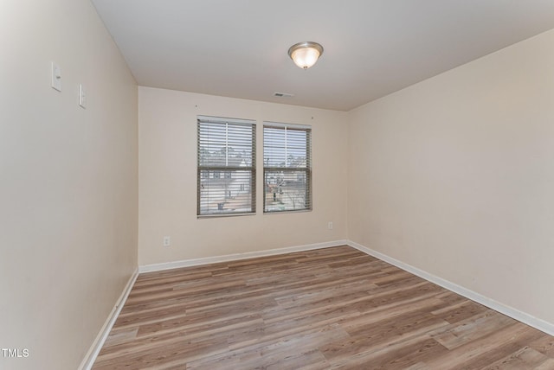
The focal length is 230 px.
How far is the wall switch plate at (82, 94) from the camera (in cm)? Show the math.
Edges: (81, 83), (81, 107)
Real size ~ 15.0 cm
Apparent size = 107 - 83 = 24 px
Depth = focal length * real size / apparent size = 230 * 15.0 / 24 = 143.8 cm
